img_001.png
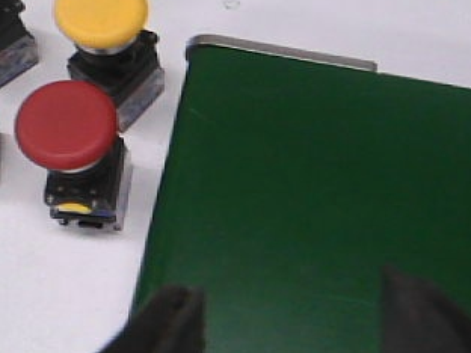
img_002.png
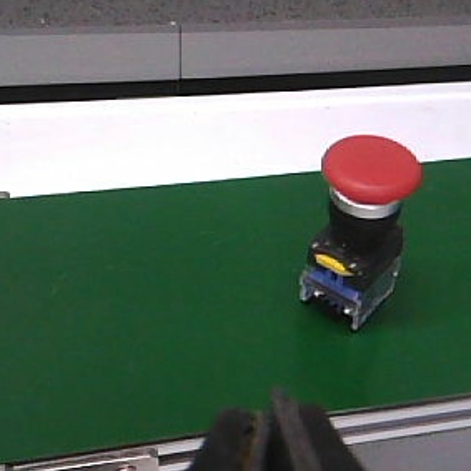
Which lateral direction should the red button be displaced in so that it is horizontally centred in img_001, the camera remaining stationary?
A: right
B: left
A
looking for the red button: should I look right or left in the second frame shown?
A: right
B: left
A
